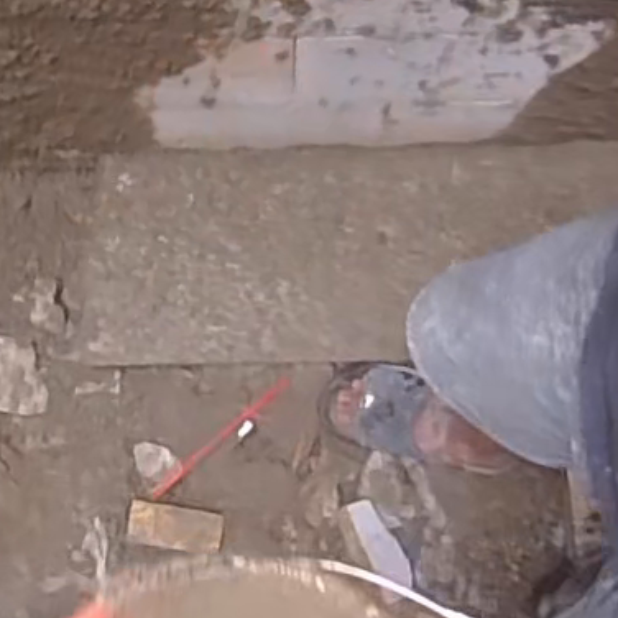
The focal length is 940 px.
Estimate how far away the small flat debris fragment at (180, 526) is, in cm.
133.2
